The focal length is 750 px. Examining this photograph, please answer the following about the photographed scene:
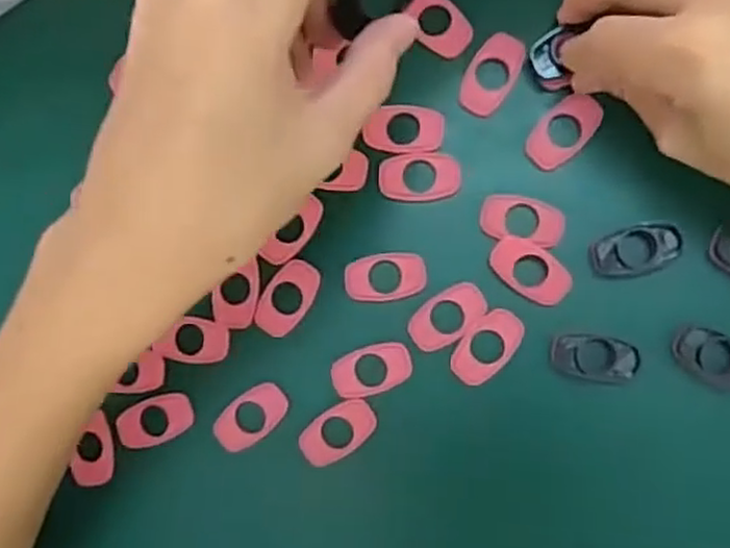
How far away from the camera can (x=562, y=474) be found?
1.267 feet

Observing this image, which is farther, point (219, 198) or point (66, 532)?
point (66, 532)

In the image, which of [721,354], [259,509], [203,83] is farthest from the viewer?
[259,509]

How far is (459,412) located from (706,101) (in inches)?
8.54

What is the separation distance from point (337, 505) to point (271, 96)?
24.2 cm

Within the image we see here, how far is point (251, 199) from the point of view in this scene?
0.205 m

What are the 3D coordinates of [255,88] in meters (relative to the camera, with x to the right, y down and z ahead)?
(-0.027, -0.047, 0.189)

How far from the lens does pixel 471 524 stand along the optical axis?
0.386 meters

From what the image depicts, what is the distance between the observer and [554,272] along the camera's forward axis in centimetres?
29.5

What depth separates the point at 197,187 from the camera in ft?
0.636

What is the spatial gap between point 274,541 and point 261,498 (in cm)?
2.1

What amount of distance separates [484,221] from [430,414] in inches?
5.18

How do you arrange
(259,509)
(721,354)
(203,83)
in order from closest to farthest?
(203,83)
(721,354)
(259,509)

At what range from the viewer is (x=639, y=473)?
37.7 cm

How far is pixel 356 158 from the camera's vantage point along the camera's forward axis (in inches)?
12.12

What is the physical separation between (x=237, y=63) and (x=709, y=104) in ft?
0.455

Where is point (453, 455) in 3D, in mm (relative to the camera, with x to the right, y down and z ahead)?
(46, 95, 392)

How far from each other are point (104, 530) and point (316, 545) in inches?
3.96

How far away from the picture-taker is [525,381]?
39.3 cm

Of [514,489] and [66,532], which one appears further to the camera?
[514,489]

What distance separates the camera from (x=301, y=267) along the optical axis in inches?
12.27

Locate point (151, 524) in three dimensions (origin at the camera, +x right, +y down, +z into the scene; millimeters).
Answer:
(-93, 109, 328)

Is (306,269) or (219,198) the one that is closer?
(219,198)
